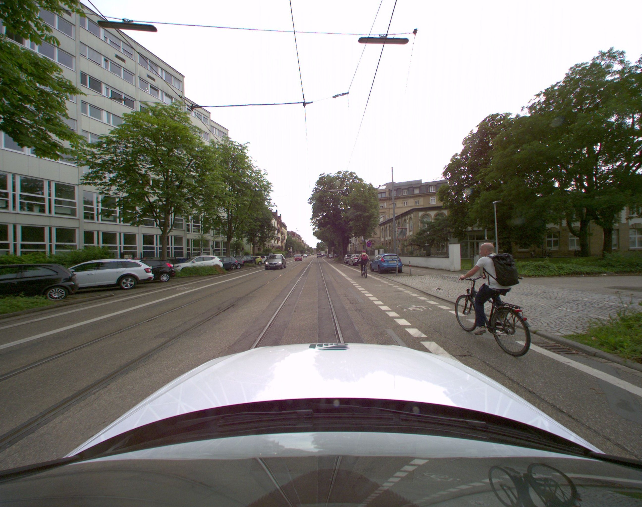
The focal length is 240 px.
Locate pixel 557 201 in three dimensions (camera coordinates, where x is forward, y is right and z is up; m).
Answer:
(14.86, 14.36, 3.06)

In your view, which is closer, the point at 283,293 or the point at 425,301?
the point at 425,301

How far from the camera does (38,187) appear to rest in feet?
70.3

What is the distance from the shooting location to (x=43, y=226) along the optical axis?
19295 mm

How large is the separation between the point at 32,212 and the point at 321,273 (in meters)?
23.4

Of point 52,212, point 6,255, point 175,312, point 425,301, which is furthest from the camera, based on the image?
point 52,212

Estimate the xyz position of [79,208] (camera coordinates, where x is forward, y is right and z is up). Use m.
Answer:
(21.26, -21.76, 3.85)

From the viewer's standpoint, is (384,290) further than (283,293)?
Yes

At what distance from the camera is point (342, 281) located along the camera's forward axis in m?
12.9

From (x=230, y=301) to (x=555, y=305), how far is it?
947 cm

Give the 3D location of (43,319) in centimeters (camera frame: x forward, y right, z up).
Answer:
(639, -749, -176)

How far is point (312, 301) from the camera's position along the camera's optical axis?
24.9ft

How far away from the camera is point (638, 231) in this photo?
27.3 meters

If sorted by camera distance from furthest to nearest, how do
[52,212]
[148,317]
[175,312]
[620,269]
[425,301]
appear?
[52,212] > [620,269] > [425,301] > [175,312] > [148,317]

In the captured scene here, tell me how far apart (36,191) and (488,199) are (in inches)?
1626

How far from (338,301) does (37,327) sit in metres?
7.22

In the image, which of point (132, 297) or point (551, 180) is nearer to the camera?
point (132, 297)

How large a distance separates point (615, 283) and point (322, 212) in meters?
39.3

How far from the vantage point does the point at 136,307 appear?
741 cm

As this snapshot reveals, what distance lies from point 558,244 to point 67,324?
4323 cm

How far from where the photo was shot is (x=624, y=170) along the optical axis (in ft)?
54.2

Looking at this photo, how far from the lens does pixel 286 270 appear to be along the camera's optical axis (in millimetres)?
21628

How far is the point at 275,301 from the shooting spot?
7.76 metres
